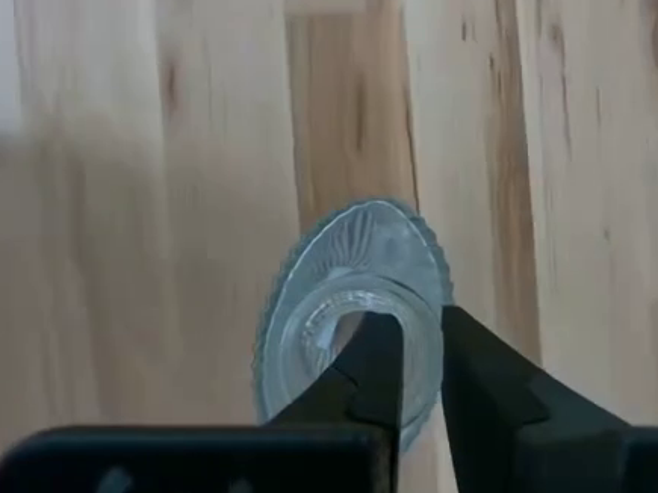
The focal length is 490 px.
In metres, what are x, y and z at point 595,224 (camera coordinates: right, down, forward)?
(0.094, -0.008, 0.163)

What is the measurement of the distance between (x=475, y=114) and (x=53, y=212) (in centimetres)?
13.4

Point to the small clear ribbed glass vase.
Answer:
(345, 327)

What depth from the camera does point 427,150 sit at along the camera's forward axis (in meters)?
0.158

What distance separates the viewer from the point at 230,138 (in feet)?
0.505

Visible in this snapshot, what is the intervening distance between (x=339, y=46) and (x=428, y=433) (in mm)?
131

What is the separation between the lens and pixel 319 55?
0.504ft

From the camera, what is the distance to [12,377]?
0.155m

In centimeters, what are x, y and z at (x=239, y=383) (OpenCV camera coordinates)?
(-2.8, 4.4, 15.9)

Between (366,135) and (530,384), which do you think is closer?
(530,384)

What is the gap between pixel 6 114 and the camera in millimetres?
150

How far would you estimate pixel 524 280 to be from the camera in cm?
16.3

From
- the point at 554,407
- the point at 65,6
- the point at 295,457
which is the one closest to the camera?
the point at 295,457

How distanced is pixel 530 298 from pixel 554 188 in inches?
1.54

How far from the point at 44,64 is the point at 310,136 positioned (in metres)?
0.079

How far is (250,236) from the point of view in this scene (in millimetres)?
156

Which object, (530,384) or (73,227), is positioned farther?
(73,227)

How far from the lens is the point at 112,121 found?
15.1 centimetres
